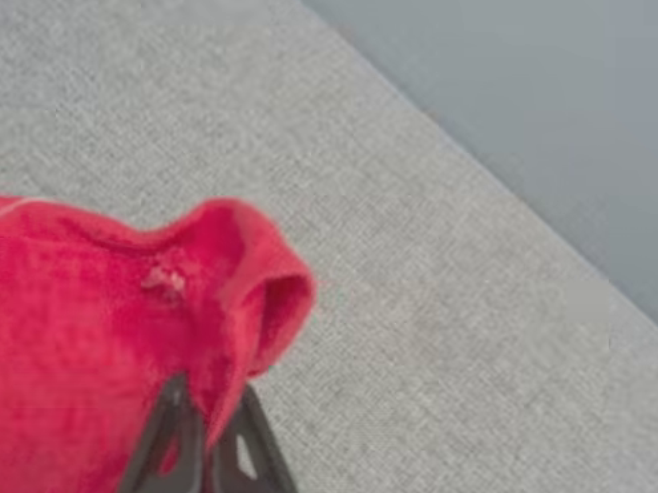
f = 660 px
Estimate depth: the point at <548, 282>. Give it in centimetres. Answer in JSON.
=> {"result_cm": 26.2}
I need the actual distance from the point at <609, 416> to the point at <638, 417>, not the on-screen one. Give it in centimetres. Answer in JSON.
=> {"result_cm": 1.4}
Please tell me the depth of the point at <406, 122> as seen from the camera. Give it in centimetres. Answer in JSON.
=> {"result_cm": 26.8}
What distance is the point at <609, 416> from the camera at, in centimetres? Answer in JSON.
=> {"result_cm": 24.3}
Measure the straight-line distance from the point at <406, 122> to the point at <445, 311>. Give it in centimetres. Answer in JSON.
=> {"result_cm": 7.9}
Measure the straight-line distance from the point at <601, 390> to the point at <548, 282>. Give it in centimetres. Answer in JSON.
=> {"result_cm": 4.2}
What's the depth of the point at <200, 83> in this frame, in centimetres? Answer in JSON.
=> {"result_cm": 22.7}
